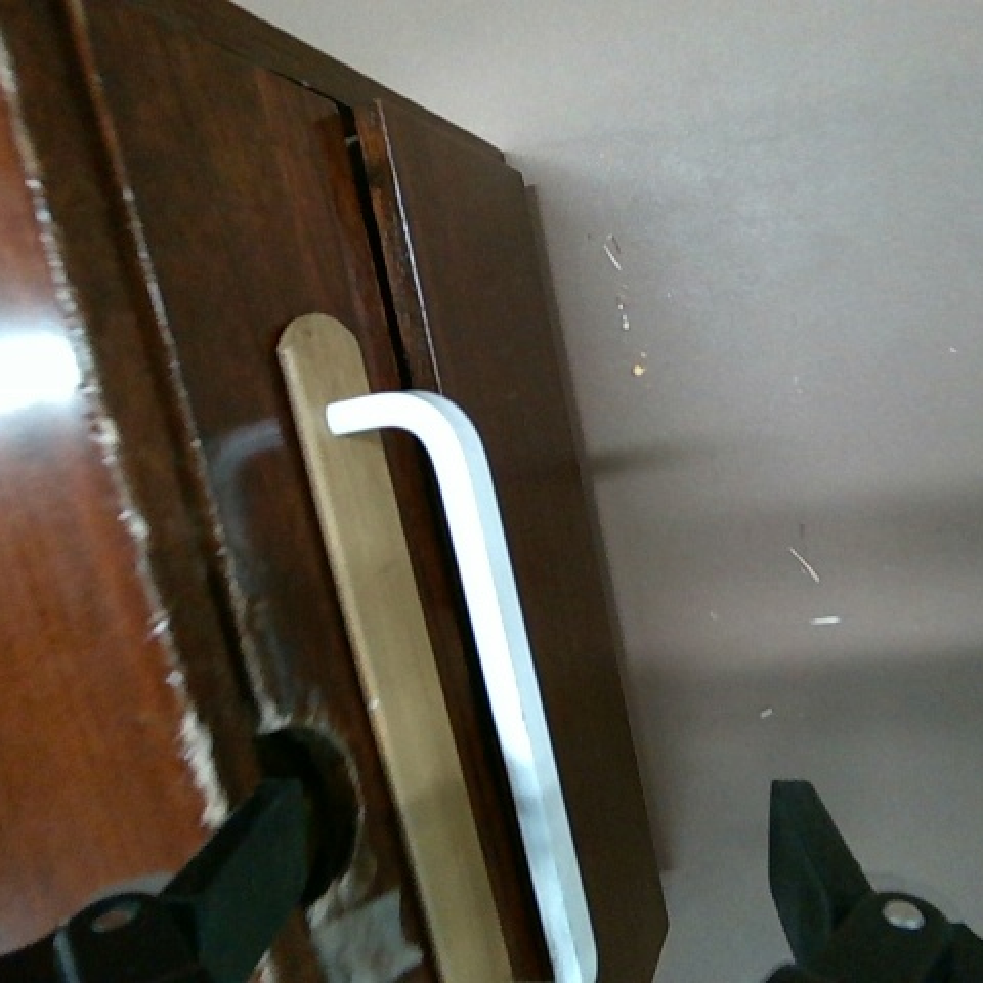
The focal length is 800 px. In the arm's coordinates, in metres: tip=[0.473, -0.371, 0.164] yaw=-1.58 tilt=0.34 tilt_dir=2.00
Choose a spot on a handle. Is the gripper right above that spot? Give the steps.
Handle: at (510, 678)
Where the gripper would land: (689, 559)
Offset right in the picture ≈ -0.011 m
Offset up in the picture ≈ 0.019 m, after correcting for the viewing angle (in raw pixels, the point is below the landing spot)
Picture right, in the arm's axes = (cos(yaw), sin(yaw)) = (cos(-1.58), sin(-1.58)) = (-0.009, -1.000)
Picture up, in the arm's axes = (-sin(yaw), cos(yaw)) = (1.000, -0.009)
Move = offset right × picture right + offset up × picture up = -0.011 × (-0.009, -1.000) + 0.019 × (1.000, -0.009) = (0.019, 0.011) m
New position = tip + move = (0.473, -0.371) + (0.019, 0.011) = (0.492, -0.360) m
Length of the move = √(0.019² + 0.011²) = 0.022 m
Lined up (within 0.02 m)? 0.022 ≥ 0.02, so no
